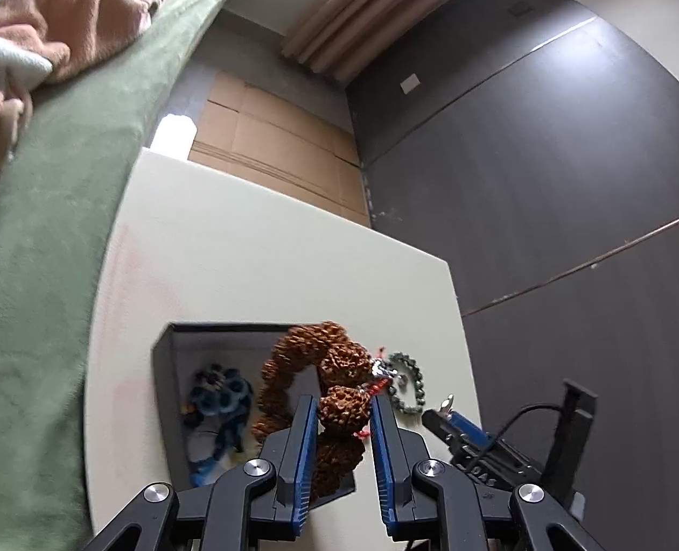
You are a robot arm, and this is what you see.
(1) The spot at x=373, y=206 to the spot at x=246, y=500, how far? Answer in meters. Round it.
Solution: About 1.23 m, straight-line.
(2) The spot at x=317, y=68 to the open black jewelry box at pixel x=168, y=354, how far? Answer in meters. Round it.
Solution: About 1.65 m, straight-line.
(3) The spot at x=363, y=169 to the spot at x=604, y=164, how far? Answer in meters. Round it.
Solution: About 0.94 m, straight-line.
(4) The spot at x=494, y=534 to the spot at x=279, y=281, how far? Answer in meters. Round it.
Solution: About 0.25 m, straight-line.
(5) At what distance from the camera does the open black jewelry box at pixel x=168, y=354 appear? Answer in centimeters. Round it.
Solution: Estimated at 15 cm.
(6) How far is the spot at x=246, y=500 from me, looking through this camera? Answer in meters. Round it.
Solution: That's 0.06 m.
